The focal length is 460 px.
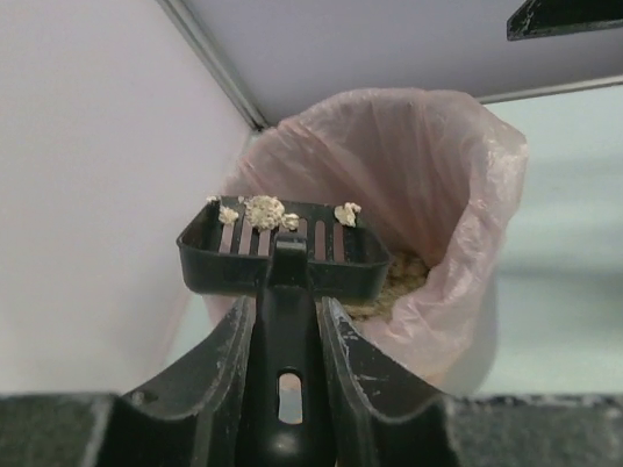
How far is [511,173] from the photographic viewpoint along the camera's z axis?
274 millimetres

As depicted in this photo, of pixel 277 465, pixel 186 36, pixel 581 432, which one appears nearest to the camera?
pixel 581 432

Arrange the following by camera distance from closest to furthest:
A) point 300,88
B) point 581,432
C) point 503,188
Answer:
point 581,432 < point 503,188 < point 300,88

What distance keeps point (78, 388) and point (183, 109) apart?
0.457m

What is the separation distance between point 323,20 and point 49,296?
55.8cm

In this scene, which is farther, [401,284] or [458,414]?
[401,284]

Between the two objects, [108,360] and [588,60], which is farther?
[588,60]

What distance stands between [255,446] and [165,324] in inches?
26.43

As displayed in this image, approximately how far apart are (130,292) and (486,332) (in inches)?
19.19

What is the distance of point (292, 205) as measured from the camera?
27.4 cm

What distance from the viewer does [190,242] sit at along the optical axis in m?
0.210

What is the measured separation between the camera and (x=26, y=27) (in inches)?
20.97

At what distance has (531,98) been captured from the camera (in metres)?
0.705

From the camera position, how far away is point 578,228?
54.2 centimetres

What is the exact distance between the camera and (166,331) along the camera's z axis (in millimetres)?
716

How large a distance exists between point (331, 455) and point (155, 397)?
0.129 ft

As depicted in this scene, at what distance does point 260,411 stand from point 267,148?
0.351 m

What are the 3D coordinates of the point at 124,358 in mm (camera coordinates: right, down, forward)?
(-272, 182, 645)

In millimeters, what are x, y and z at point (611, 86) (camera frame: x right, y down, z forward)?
(425, -208, 657)

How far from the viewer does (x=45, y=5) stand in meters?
0.553

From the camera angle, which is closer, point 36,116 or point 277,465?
point 277,465

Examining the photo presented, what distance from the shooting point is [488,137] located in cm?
28.9

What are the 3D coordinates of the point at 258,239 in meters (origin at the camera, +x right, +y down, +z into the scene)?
(-0.029, 0.004, 0.247)
